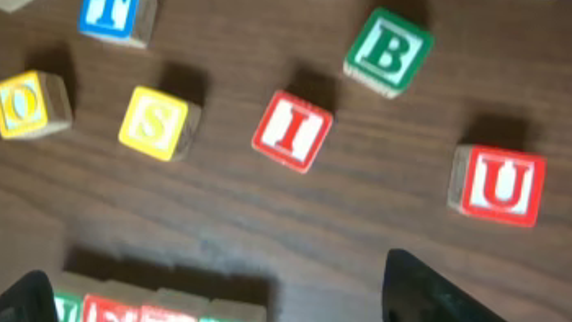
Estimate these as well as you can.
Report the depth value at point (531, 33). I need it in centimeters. 27.2 cm
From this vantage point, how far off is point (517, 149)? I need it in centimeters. 27.5 cm
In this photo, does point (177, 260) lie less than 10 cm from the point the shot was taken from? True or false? False
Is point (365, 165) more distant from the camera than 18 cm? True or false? True
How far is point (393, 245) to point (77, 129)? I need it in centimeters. 18.3 cm
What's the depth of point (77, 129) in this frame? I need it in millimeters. 293 mm
